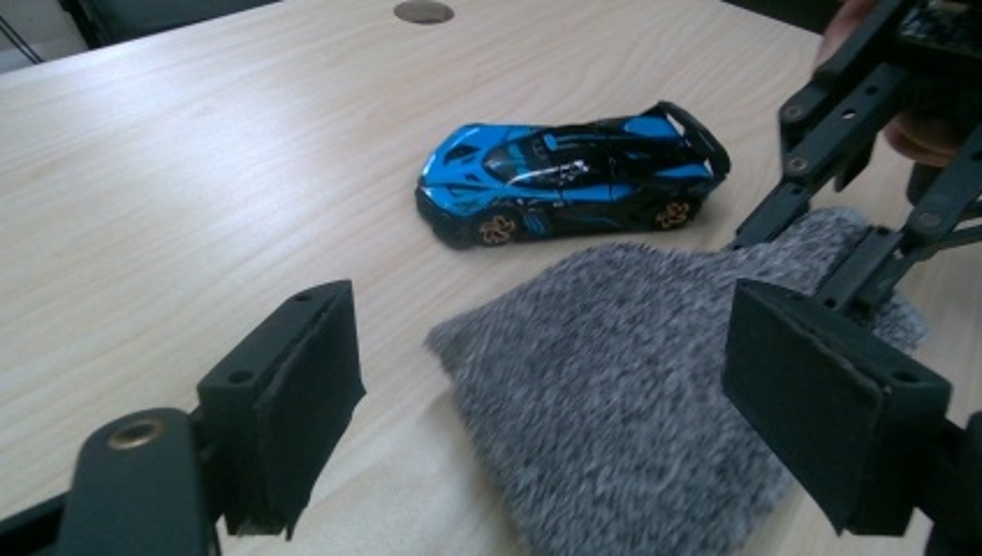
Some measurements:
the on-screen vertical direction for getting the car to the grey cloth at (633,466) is down
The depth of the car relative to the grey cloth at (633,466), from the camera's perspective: farther.
